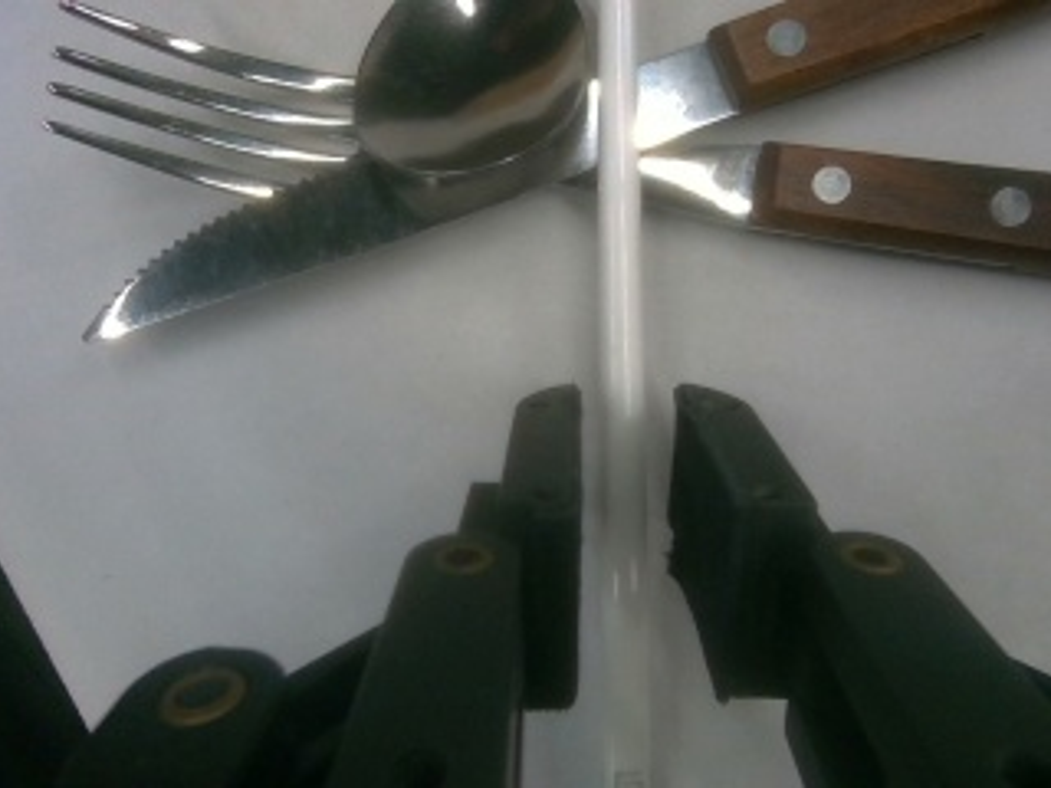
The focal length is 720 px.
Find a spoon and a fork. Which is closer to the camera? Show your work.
Spoon: pixel (471, 106), depth ≈ 9.5 cm
Fork: pixel (320, 90), depth ≈ 11.8 cm
Comparison: 9.5 < 11.8
Answer: spoon
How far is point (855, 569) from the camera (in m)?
0.07
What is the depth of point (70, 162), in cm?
12.3
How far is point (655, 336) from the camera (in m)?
0.12
